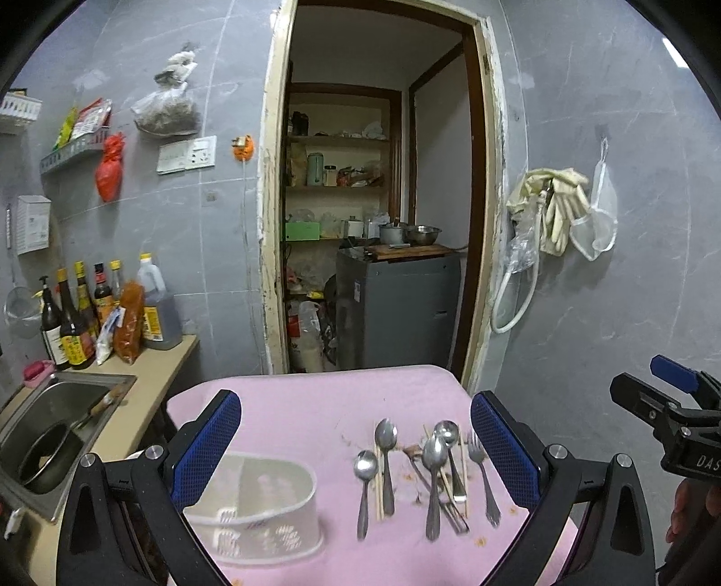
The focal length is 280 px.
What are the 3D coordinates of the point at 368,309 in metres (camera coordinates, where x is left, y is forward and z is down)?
(-0.052, 1.196, -0.022)

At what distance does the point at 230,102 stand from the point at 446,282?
1.153 meters

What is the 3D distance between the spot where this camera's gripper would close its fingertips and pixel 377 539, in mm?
245

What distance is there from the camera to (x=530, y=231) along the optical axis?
0.667 metres

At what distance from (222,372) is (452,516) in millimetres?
735

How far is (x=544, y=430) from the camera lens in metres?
0.733

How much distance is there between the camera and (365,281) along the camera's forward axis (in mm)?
1168

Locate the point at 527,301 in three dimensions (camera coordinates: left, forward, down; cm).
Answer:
(-56.8, 79.3, -4.2)

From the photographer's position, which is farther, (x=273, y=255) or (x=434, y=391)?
(x=273, y=255)

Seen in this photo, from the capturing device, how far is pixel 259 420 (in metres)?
0.402

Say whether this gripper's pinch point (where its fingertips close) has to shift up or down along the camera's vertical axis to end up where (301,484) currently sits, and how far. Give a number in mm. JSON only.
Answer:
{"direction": "down", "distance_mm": 109}

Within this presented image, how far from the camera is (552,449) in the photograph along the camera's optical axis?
63mm

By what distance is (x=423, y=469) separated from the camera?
1.126 feet

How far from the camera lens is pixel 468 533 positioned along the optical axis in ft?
0.751

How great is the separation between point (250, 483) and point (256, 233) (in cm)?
60.9

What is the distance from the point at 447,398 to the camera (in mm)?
491

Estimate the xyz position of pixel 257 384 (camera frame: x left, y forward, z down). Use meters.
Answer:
(0.175, 0.462, 0.124)

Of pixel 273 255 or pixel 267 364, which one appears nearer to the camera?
pixel 273 255

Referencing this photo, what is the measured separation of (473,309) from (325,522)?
88.5 cm

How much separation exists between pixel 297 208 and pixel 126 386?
1758mm

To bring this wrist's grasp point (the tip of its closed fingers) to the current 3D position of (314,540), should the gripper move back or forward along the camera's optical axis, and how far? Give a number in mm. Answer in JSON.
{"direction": "forward", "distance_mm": 79}

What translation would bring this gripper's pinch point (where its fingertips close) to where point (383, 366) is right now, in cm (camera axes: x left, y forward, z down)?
(-13.4, 120.2, 21.9)

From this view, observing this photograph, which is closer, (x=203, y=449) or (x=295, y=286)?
(x=203, y=449)

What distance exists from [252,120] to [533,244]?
0.851m

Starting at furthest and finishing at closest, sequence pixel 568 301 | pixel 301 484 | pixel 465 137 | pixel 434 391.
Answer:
pixel 465 137 → pixel 568 301 → pixel 434 391 → pixel 301 484

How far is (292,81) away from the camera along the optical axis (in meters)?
1.445

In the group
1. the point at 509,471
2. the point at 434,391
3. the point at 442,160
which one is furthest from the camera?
the point at 442,160
